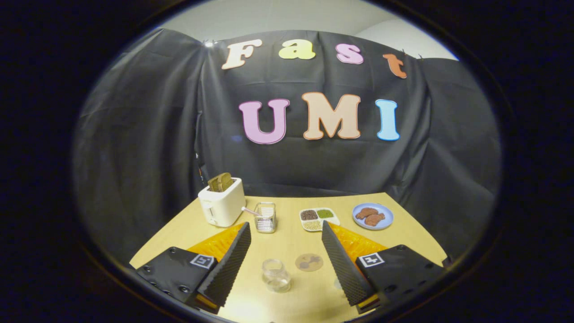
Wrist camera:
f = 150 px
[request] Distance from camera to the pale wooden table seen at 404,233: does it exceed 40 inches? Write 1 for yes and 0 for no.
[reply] 0
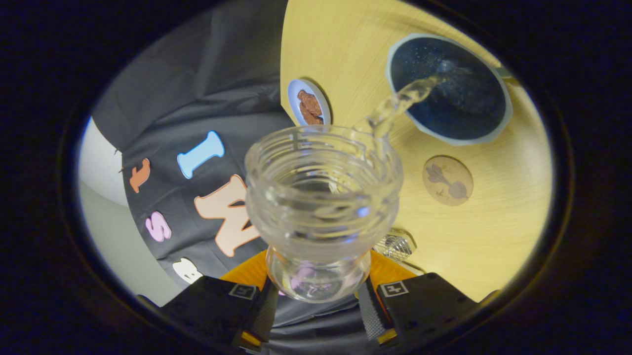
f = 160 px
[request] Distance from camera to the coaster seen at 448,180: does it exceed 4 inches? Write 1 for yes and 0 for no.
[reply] 1
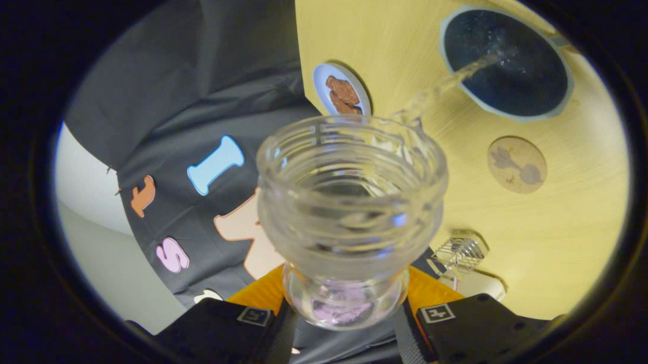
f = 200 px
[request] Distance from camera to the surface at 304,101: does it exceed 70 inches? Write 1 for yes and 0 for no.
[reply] 0
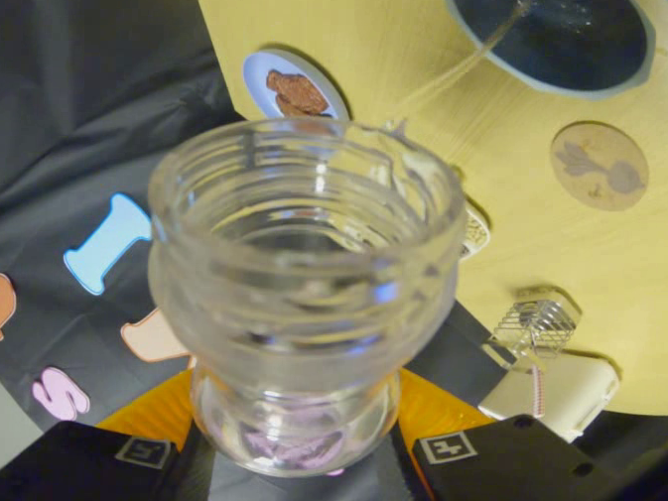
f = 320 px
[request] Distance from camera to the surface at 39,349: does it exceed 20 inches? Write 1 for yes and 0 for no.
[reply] 1
